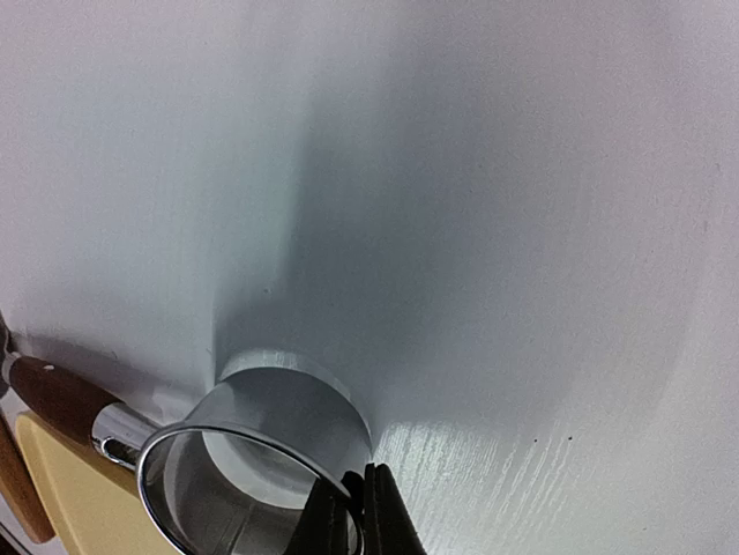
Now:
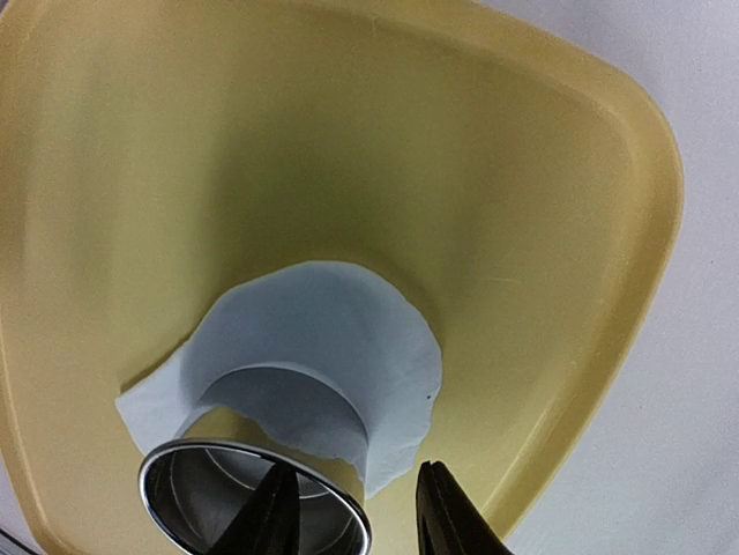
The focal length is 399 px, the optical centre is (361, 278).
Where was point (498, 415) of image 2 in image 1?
out of view
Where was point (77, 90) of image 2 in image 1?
[72, 469]
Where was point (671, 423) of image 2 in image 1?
out of view
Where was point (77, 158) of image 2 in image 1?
[86, 498]
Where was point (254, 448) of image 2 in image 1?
moved
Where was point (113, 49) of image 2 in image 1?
[79, 460]
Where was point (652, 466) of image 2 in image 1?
out of view
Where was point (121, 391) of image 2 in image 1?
out of view
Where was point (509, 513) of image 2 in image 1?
out of view
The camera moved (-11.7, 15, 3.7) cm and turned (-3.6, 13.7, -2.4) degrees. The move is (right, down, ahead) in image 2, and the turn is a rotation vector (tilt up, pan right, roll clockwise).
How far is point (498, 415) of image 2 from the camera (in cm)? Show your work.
In image 1: out of view, so can't triangulate
Depth by eye ≈ 11.7 cm
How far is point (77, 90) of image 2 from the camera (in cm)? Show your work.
In image 1: (72, 469)
Lens distortion: too large to triangulate
Depth by eye ≈ 9.3 cm
